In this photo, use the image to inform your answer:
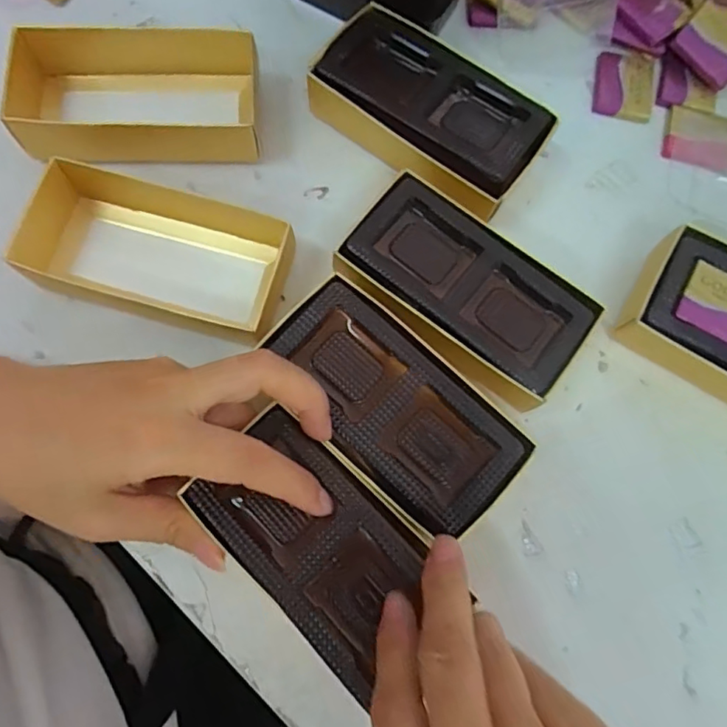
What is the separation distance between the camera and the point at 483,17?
0.323 m

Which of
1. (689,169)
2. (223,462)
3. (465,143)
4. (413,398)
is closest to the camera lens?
(223,462)

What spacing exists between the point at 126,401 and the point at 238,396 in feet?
0.128

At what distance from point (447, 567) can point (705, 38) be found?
1.052ft

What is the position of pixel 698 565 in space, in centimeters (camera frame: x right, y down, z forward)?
(15.4, 9.2, 25.7)

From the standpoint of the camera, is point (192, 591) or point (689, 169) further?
point (689, 169)

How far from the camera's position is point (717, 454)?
10.68 inches

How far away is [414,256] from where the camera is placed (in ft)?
0.848

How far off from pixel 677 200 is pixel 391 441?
205 millimetres

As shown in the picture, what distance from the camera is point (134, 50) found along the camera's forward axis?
287 millimetres

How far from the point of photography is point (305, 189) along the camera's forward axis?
0.963 feet

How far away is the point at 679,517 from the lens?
26.2cm

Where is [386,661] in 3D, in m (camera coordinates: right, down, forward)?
(0.007, 0.095, 0.179)

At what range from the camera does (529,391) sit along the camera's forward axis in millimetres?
240

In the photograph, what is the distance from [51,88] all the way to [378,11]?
0.593ft

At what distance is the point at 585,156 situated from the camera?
0.309 metres

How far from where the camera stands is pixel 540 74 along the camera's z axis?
31.8 centimetres

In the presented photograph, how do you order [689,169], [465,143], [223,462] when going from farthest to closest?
[689,169] > [465,143] > [223,462]

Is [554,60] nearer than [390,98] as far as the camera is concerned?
No

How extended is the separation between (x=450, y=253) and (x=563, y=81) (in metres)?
0.145

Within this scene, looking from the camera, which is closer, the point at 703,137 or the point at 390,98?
the point at 390,98

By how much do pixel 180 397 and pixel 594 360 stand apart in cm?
19.7

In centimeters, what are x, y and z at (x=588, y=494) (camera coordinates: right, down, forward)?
(10.6, 6.2, 26.4)
